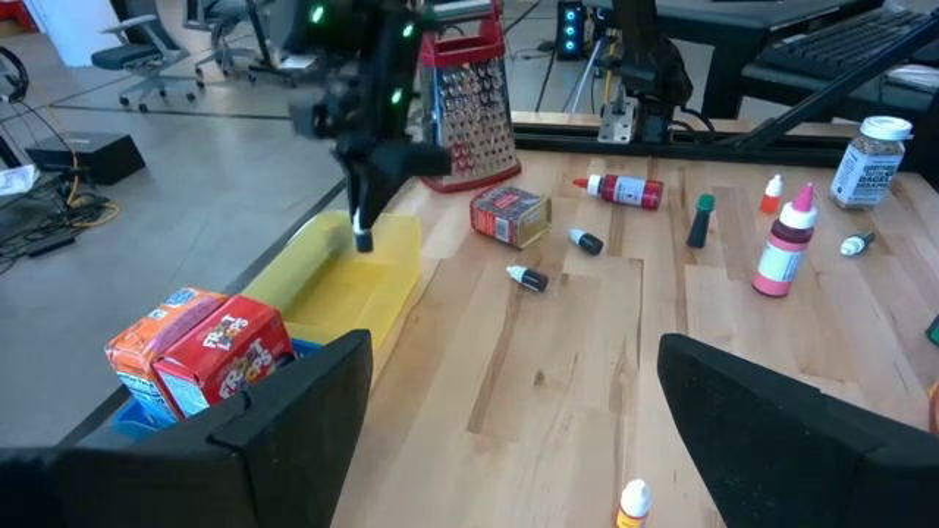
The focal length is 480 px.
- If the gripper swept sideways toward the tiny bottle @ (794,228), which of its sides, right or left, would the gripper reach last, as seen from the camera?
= right
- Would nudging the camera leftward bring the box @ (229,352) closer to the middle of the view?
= yes
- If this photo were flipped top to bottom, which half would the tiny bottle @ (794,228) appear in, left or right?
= right
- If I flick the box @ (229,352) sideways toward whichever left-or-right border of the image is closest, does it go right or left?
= left
